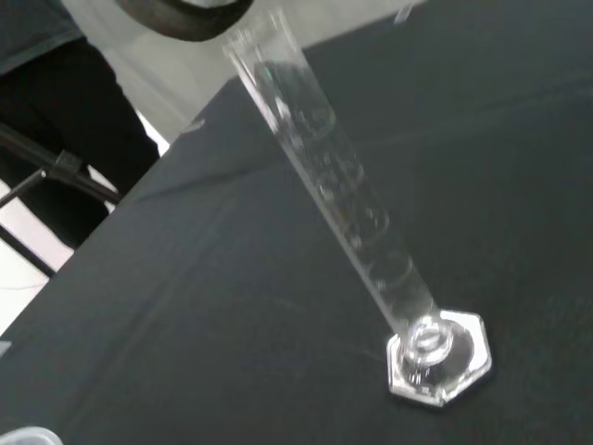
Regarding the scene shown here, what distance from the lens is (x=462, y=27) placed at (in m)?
0.65

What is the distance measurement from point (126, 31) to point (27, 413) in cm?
92.7

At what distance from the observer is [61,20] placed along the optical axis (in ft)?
3.77

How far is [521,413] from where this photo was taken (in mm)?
271

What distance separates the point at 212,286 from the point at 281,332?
115 millimetres

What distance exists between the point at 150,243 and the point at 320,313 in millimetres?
299

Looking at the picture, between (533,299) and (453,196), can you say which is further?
(453,196)

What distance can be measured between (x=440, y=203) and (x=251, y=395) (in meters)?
0.19

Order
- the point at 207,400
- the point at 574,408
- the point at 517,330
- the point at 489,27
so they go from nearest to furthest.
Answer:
the point at 574,408
the point at 517,330
the point at 207,400
the point at 489,27

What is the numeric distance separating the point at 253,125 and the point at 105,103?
69.1 cm

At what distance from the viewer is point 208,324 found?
0.46 meters

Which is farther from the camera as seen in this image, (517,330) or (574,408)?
(517,330)

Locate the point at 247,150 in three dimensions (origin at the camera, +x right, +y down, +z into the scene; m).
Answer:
(-0.063, -0.090, 0.695)

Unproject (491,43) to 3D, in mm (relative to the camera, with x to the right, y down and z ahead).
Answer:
(196, -184, 583)

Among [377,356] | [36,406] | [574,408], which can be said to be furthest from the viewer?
[36,406]

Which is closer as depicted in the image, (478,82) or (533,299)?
(533,299)

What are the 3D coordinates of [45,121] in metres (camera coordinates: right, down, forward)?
(-0.551, -0.221, 1.244)

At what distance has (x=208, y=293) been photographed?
1.611 ft

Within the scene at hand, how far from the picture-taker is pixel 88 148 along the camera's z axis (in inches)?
51.79

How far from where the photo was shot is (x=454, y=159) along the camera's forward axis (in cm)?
45.7

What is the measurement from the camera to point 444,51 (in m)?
0.63

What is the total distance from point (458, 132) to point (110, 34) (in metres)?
0.97

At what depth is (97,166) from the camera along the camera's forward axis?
132.4cm
